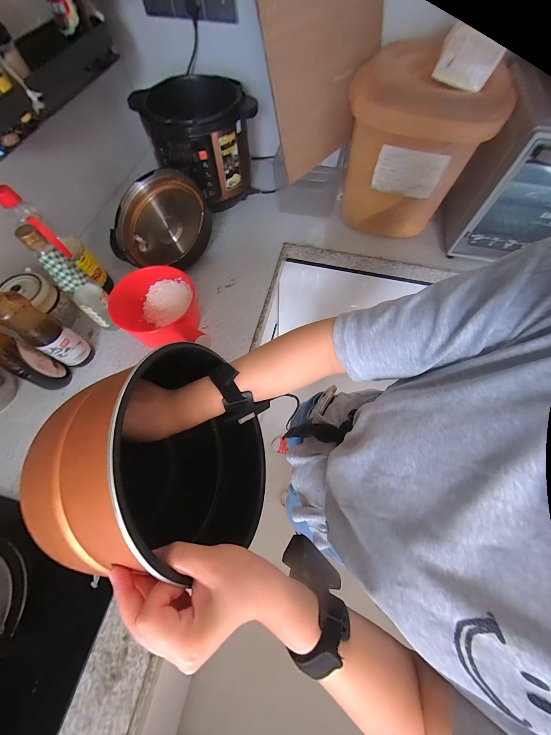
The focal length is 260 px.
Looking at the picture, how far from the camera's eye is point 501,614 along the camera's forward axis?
15.9 cm

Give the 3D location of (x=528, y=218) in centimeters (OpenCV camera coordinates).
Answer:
(74.7, -44.0, 75.9)

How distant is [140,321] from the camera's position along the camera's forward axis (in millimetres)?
640

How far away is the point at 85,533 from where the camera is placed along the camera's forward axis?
207 millimetres

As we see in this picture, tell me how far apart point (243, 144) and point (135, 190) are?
31.7 centimetres

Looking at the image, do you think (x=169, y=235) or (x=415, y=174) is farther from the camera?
(x=169, y=235)

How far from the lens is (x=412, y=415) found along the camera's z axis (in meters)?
0.234

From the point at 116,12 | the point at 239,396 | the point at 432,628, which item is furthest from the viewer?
the point at 116,12

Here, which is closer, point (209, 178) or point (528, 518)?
point (528, 518)

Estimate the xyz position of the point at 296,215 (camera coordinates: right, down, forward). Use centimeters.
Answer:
(6.4, -46.2, 78.4)

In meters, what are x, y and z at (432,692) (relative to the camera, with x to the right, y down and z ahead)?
(0.136, 0.281, 0.223)

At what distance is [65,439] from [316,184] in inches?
30.35

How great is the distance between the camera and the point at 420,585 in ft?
0.638

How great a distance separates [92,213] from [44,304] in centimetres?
65.1

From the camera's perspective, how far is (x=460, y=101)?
46.1 centimetres

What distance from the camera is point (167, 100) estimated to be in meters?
0.788

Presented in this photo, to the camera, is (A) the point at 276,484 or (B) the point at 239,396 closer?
(B) the point at 239,396

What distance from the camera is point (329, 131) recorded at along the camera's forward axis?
63.3 cm

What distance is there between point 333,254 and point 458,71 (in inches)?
14.77

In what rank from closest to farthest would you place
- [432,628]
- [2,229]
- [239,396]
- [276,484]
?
[432,628], [239,396], [2,229], [276,484]

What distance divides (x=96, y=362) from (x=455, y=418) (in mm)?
687

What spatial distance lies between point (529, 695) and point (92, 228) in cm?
113.9

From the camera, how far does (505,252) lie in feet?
2.112
